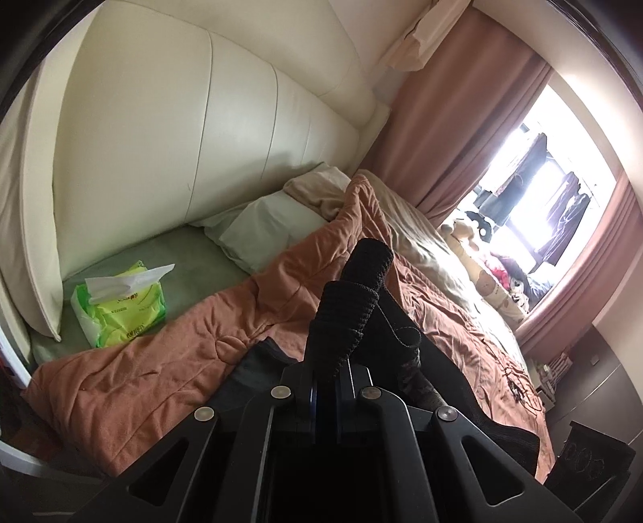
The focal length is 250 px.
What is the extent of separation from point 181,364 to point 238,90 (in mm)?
442

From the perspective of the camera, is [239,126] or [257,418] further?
[239,126]

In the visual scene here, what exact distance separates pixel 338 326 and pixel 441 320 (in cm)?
82.0

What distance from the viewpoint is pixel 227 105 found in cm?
31.4

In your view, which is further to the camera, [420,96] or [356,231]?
[420,96]

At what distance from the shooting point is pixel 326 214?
22.72 inches

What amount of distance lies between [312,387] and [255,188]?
1.823 feet

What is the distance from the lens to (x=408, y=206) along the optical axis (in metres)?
1.386

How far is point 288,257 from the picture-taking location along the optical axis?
1.530 feet

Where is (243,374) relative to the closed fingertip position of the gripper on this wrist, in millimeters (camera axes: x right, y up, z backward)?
(-108, -94, -179)

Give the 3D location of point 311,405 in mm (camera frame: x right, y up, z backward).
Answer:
(-4, -42, -76)

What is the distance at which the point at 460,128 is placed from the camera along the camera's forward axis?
1.183 m

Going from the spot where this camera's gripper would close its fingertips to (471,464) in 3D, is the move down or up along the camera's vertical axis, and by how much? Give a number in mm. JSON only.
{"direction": "down", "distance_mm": 18}

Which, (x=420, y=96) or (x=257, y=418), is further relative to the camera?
(x=420, y=96)

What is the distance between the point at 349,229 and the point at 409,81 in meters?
1.453

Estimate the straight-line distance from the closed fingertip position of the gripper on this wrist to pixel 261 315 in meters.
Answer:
0.311

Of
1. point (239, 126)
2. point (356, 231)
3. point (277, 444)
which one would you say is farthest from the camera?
point (356, 231)

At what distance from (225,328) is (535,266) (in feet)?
9.477

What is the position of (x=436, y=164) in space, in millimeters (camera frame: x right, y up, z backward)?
(728, 742, -1344)

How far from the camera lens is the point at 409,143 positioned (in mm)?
1349

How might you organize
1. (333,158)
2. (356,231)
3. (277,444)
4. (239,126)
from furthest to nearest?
(333,158) > (356,231) > (239,126) > (277,444)

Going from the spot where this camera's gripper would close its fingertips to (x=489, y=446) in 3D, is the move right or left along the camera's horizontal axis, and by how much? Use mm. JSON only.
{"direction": "right", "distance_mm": 48}

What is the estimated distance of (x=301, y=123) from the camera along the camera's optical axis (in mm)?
586

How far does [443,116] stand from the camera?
1.188 m

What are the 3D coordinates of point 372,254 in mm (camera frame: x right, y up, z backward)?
(24, 12, -118)

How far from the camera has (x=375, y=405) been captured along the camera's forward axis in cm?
7.3

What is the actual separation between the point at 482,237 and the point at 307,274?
7.058 ft
